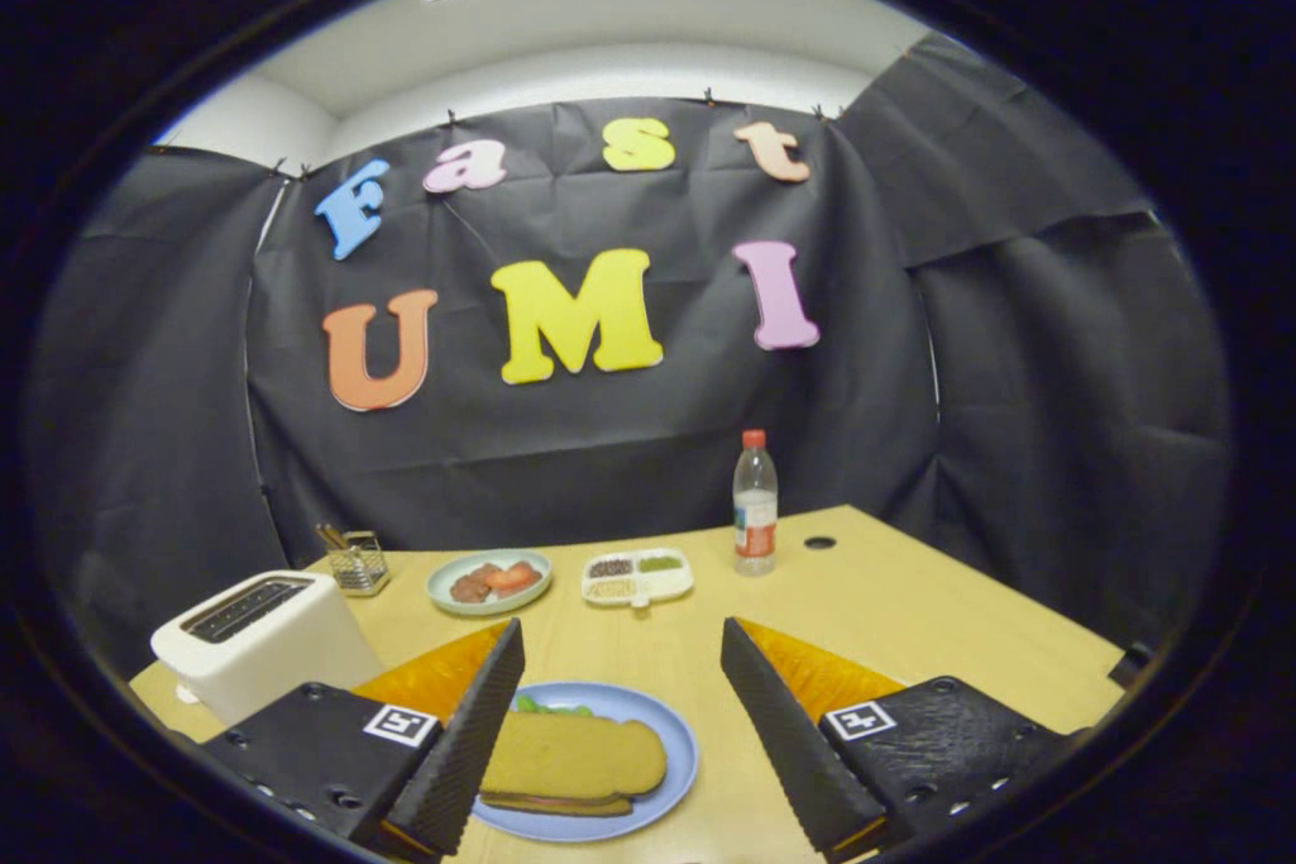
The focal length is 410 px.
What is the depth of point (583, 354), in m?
0.859
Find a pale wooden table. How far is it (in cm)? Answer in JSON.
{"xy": [899, 616], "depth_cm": 35.7}
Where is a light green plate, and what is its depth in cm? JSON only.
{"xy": [489, 581], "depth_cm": 57.5}
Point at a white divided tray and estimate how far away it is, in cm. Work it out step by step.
Position in the image: (637, 574)
Edge pixels: (581, 585), (692, 573)
Size in pixels = sqrt((692 - 581)^2 + (585 - 573)^2) = 112 px
Actual size ≈ 16.5 cm
Distance = focal length * actual size / size in pixels = 410 * 16.5 / 112 = 60.4 cm
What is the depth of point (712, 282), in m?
0.851
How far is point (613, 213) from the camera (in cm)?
81.7
